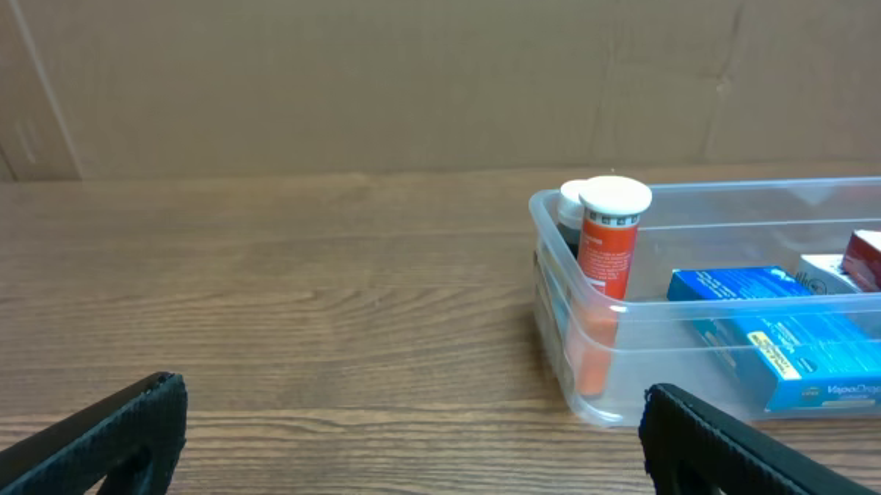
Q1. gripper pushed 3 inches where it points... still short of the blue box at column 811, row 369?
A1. Yes

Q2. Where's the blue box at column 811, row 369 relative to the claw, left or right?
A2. Right

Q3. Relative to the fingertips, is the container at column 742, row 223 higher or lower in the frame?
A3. Higher

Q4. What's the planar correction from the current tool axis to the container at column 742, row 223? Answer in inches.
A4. 9.5 inches to the right, then 3.0 inches down

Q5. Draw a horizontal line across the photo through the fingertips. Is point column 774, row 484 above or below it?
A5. Below

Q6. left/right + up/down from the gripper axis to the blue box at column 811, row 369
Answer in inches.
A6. 8.9 inches to the right, then 4.5 inches down

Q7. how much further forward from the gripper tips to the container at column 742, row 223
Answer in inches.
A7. 9.7 inches

